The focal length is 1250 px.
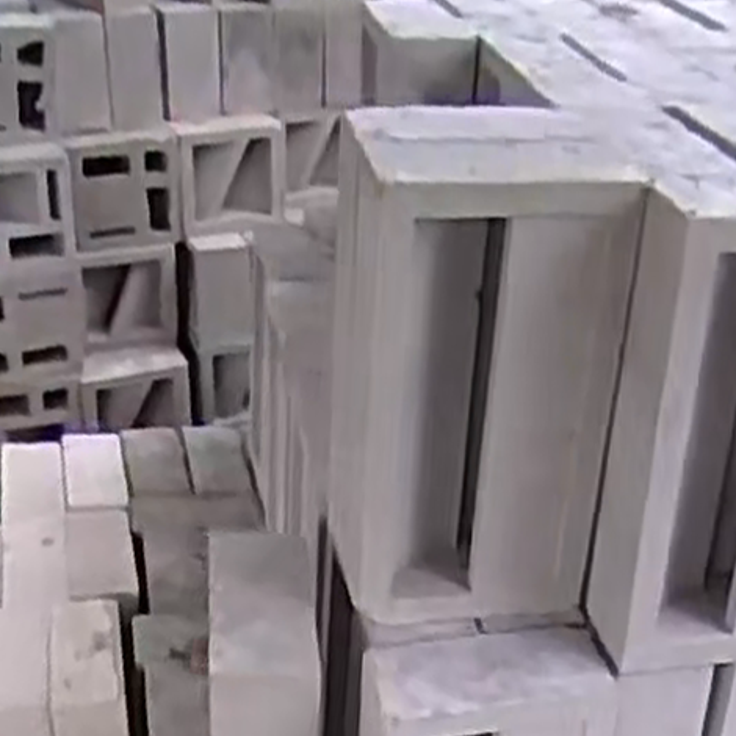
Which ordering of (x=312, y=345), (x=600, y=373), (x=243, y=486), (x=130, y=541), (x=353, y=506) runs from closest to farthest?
(x=600, y=373) < (x=353, y=506) < (x=312, y=345) < (x=130, y=541) < (x=243, y=486)

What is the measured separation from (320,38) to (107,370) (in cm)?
67.8

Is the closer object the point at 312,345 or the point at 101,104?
the point at 312,345

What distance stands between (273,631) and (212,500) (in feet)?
2.828

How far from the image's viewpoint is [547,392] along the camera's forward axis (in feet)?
3.312

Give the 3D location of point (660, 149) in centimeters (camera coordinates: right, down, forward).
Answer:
(23.5, -17.5, 100.5)

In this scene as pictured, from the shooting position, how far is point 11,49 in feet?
6.215

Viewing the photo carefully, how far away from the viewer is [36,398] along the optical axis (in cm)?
212.2

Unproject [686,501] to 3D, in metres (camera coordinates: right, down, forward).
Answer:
(0.269, 0.113, 1.036)

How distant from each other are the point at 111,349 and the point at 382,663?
4.309ft

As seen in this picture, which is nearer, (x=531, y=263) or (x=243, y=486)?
(x=531, y=263)

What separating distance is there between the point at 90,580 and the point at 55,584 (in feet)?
0.147

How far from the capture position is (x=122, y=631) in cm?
162.9

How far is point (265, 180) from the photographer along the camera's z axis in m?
2.343

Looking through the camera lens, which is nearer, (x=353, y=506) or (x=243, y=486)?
(x=353, y=506)

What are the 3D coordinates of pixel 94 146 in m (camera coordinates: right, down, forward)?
(-0.437, -0.354, 2.064)

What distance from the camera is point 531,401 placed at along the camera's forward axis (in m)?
1.011

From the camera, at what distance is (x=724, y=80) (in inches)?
48.43

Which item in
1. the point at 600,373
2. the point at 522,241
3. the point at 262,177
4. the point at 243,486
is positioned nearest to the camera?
the point at 522,241

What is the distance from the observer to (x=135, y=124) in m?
2.072

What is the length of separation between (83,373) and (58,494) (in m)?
0.401

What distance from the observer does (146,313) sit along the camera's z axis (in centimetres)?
224.6
